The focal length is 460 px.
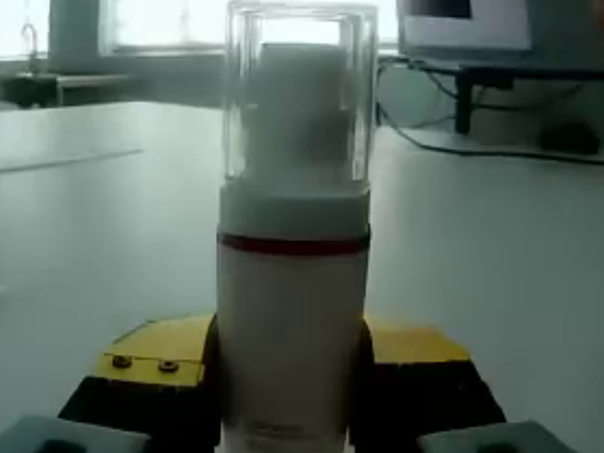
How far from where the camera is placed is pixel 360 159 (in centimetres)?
8.7

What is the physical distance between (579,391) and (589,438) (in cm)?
2.7

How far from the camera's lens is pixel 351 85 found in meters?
0.080

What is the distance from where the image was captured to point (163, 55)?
5.813 feet

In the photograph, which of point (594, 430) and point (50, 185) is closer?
point (594, 430)

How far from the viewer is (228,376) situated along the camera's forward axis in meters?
0.102

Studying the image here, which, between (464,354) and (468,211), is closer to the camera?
(464,354)

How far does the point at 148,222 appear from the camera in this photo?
335 mm

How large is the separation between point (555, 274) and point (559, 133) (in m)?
0.483

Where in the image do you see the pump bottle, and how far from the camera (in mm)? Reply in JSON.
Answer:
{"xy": [291, 289], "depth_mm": 94}

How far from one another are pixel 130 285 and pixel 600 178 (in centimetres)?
48.8

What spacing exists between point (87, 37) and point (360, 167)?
2450 mm

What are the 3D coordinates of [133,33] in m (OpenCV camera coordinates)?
(-0.785, -0.874, 1.886)

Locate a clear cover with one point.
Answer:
(302, 98)

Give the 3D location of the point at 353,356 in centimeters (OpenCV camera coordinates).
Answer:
(1.2, 3.0, 10.3)

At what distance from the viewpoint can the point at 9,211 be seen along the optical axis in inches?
13.18

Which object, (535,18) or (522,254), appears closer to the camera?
(522,254)

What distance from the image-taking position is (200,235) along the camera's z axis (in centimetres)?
31.6

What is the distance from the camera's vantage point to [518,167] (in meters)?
0.510
